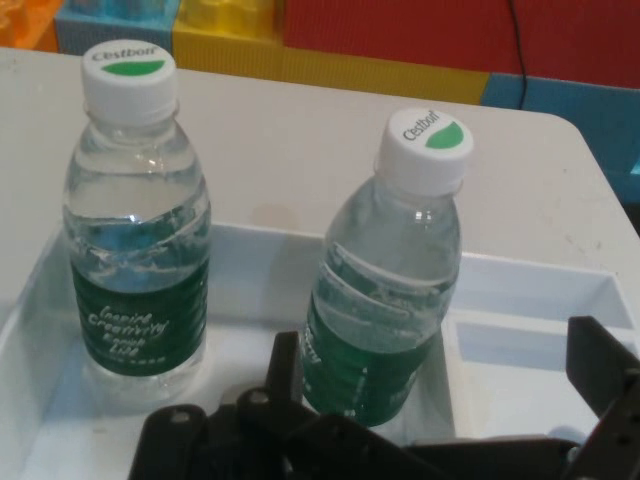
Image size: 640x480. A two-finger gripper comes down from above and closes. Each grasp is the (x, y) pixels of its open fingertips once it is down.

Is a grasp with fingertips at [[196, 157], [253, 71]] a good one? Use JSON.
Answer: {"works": false, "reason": "slips"}

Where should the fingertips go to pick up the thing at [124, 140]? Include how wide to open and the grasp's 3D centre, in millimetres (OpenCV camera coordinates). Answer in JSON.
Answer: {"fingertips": [[51, 146], [211, 143]], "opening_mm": 57, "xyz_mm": [-70, -35, 228]}

